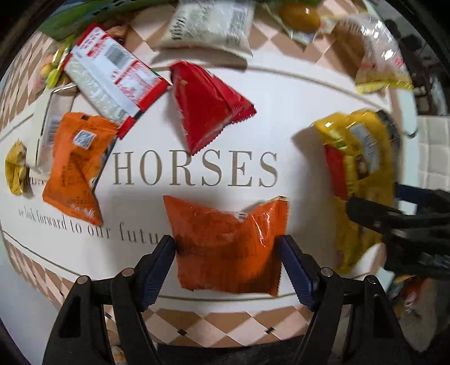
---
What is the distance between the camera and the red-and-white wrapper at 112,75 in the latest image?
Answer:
4.4 in
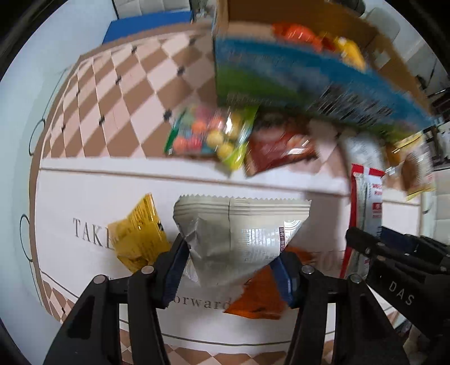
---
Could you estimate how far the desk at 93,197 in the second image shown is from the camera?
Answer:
7.3 in
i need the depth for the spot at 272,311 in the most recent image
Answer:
6.6 in
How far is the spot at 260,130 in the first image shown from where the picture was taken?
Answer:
5.1 in
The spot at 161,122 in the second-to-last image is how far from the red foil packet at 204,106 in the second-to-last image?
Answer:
1.8 in
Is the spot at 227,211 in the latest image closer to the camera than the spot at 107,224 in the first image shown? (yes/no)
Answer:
yes
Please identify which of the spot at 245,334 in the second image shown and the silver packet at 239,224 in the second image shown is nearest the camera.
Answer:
the silver packet at 239,224 in the second image shown
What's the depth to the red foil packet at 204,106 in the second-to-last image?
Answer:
3.9 in
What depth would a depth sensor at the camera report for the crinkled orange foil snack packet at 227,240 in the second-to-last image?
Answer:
3.9 in
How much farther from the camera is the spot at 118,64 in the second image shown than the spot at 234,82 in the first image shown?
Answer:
3.5 in
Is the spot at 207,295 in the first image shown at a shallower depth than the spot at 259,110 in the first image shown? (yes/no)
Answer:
no
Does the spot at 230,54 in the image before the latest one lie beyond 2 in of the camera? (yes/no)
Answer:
yes
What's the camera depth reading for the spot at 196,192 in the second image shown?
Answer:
7.4 in
